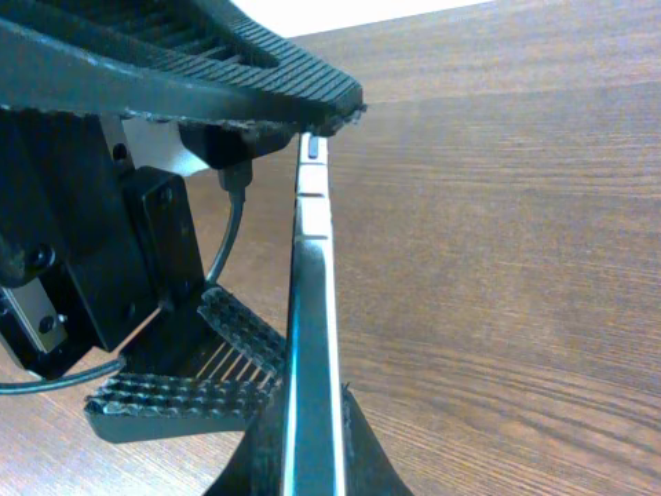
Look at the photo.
<question>Tell me how far into the scene the surface at <43, 473> sits, measured from the camera. Answer in centimetres. A rough figure will do. Leave out the unit.</question>
<answer>36</answer>
<question>Tell me how far into the scene the surface at <568, 43> sits, measured from the camera. Answer in centimetres. A rough figure will do. Leave out the unit.</question>
<answer>40</answer>
<question>Tell me how far into the scene the surface at <548, 31> sits, measured from the camera. Answer in centimetres. A rough figure will do. Leave out the unit.</question>
<answer>41</answer>
<question>Tell me how far into the scene the surface at <69, 170> sits, measured from the camera. Answer in centimetres. A rough figure will do. Leave out the unit.</question>
<answer>12</answer>
<question>Tell me how far into the scene the surface at <256, 335> sits, measured from the camera. Answer in centimetres. A rough figure will do. Leave out the unit.</question>
<answer>16</answer>
<question>Tell me how far into the scene the surface at <523, 325> sits, measured from the camera. Answer in centimetres. A rough figure will do. Leave out the unit.</question>
<answer>27</answer>
<question>Along the viewing direction, how far away is the surface at <475, 379>? Answer in centimetres. A rough figure will do. Leave out the unit.</question>
<answer>27</answer>
